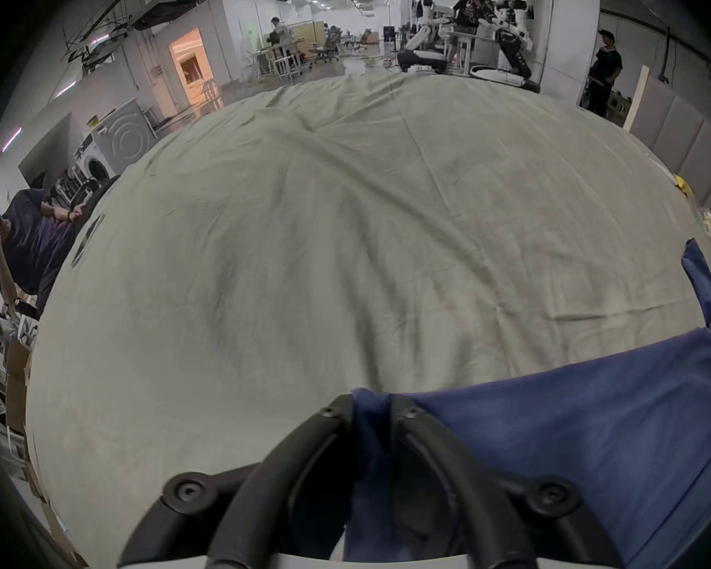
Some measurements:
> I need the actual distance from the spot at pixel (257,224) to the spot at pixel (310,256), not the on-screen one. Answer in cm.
6.2 cm or so.
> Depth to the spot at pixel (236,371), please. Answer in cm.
The camera is 11.5 cm from the spot at pixel (236,371).
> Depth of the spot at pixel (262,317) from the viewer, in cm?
I'd estimate 13.0 cm.
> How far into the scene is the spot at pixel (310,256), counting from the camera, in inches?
Maybe 5.9 in.
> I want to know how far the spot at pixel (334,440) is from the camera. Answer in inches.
It's 2.8 in away.
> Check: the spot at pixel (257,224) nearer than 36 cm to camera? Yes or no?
Yes.
